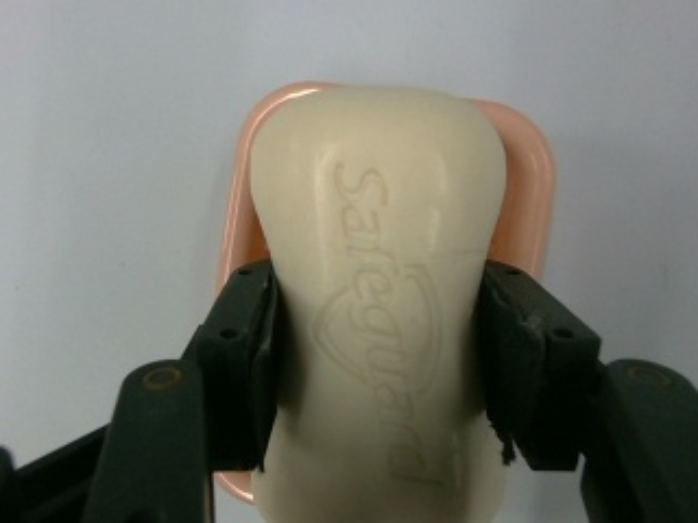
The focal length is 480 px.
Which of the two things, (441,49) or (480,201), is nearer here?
(480,201)

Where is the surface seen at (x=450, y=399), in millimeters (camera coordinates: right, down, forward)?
(18, 24, 84)

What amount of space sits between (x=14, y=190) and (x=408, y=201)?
0.18m

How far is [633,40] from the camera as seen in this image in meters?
0.14

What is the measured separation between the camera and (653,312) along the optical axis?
5.84 inches

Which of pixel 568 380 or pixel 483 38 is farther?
pixel 483 38

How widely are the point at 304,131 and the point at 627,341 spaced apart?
12.6 centimetres

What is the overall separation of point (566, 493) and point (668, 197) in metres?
0.10

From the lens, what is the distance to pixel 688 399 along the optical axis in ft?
0.21

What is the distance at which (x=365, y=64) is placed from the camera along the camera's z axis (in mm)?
156

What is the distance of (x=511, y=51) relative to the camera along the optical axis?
0.486 ft

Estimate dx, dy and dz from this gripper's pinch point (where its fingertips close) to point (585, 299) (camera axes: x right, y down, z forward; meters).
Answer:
(0.068, 0.005, 0.038)

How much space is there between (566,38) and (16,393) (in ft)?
0.79

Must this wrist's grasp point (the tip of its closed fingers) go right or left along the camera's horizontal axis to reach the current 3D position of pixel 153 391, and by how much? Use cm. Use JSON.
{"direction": "left", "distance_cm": 3.3}

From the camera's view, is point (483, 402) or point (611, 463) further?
point (483, 402)

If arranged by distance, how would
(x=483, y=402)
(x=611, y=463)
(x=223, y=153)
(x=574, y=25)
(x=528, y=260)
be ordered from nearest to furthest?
(x=611, y=463), (x=483, y=402), (x=528, y=260), (x=574, y=25), (x=223, y=153)

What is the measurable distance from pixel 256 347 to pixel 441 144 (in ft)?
0.15

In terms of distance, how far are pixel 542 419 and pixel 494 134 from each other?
0.05 metres

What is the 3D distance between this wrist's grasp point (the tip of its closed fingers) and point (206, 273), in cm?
8.3

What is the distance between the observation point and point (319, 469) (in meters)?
0.09

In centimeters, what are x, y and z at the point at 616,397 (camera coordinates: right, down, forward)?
(3.6, 1.8, 6.4)

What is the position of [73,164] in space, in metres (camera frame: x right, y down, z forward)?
(-0.105, -0.037, 0.177)

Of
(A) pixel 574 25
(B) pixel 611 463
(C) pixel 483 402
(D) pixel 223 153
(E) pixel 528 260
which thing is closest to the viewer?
(B) pixel 611 463

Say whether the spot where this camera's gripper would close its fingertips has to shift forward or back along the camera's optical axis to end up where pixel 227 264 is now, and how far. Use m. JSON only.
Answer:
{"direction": "forward", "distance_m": 0.026}

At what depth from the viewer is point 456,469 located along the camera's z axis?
84mm

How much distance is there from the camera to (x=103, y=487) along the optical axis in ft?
0.16

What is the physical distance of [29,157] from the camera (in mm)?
180
